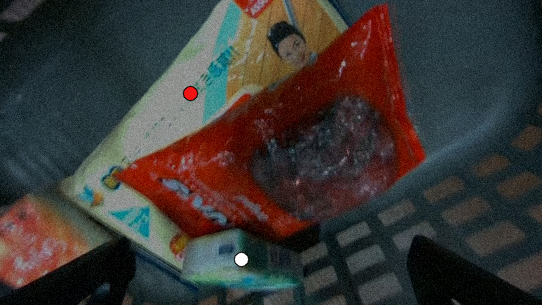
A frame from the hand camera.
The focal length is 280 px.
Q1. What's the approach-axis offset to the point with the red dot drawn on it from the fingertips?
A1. ~81 millimeters.

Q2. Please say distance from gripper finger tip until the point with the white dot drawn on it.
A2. ~70 millimeters.

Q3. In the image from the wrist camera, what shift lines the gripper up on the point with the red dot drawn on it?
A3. 44 millimeters to the left, 35 millimeters up.

